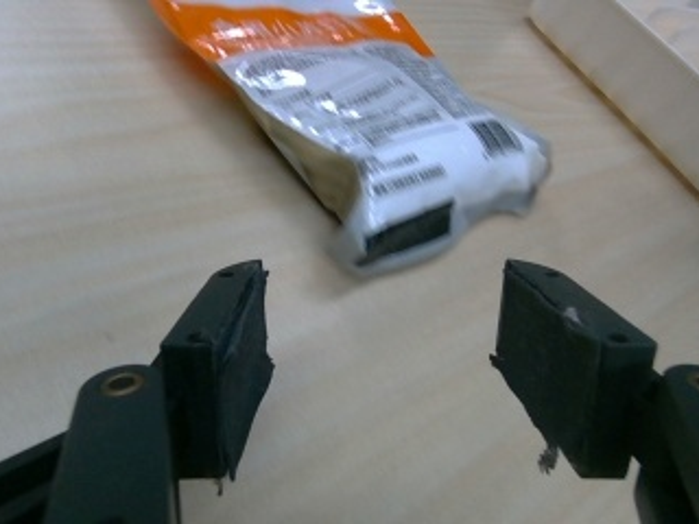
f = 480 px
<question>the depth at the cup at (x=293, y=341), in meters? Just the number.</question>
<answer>not in frame</answer>
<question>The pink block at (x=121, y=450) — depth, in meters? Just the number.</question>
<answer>can't see any pink block</answer>
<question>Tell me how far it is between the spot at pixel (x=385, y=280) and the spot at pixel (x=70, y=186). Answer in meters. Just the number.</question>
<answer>0.107</answer>
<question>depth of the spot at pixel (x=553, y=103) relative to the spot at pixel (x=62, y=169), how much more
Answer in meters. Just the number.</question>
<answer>0.169</answer>
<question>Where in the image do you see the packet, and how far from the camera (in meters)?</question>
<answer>(x=378, y=125), 0.180 metres</answer>
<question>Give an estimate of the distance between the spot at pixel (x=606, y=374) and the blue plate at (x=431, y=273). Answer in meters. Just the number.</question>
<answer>not visible</answer>
